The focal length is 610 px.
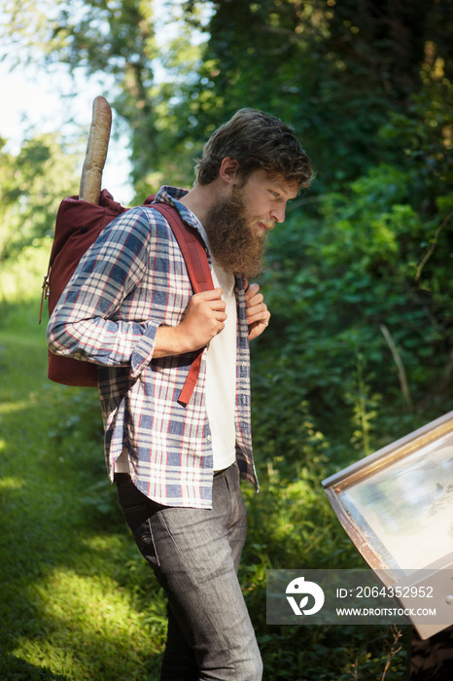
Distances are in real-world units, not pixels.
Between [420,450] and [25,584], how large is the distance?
2.37m

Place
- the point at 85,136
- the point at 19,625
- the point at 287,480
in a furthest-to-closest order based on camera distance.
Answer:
1. the point at 85,136
2. the point at 287,480
3. the point at 19,625

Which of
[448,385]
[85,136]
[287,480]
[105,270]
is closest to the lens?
[105,270]

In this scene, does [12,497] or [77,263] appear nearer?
[77,263]

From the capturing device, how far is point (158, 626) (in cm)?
298

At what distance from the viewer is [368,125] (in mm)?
7301

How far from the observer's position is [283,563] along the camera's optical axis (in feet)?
10.9

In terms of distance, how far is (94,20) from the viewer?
1107cm

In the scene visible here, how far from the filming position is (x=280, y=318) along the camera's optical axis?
643 centimetres

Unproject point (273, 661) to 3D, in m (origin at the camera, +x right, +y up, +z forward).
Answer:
(0.21, -1.40, 2.66)

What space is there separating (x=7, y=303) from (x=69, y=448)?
29.8ft

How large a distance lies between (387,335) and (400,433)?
0.82 m

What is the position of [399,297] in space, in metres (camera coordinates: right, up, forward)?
(1.61, 0.40, 5.68)

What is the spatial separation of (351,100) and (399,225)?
8.57 feet

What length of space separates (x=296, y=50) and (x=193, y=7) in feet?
5.12

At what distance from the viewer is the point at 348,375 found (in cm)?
575

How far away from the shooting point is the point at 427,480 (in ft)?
6.03

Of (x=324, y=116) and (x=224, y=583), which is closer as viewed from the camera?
(x=224, y=583)

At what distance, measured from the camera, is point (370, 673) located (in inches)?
99.6

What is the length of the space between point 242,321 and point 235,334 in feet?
0.23

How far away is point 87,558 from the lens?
3.56 meters

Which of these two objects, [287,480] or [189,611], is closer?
[189,611]

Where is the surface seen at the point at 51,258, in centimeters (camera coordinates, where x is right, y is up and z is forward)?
(-53, 25, 185)
